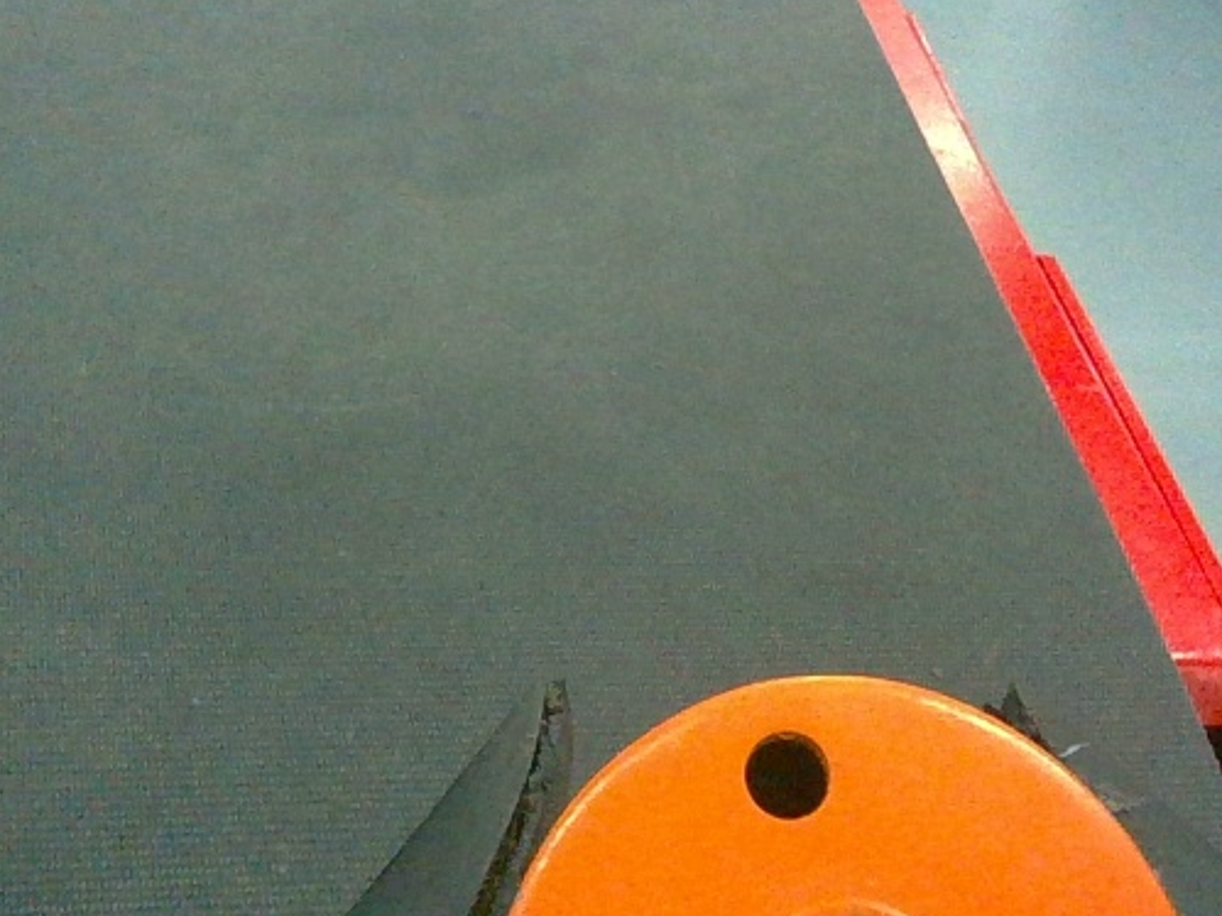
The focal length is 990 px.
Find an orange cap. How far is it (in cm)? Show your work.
Position in the image: (848, 885)
Opposite edges: (527, 871), (1154, 871)
Apparent span = 1154 − 527 = 627 px
Physical span ≈ 4.3 cm
Distance = focal length × physical span / apparent span = 990 × 4.3 / 627 = 6.8 cm
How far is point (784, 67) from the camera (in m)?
0.570
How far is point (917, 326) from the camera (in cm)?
41.4
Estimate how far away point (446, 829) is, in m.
0.077
